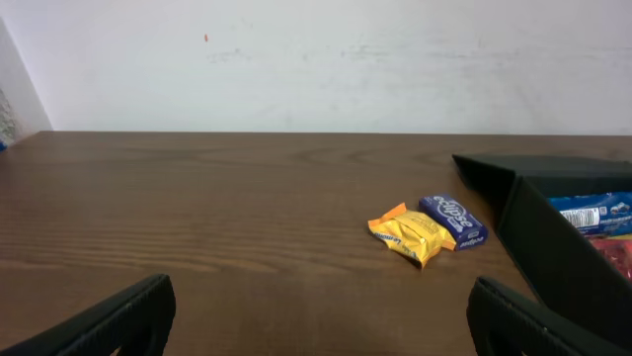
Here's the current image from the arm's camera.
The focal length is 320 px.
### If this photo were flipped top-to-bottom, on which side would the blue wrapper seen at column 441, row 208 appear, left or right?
Right

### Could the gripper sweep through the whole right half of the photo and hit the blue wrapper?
Yes

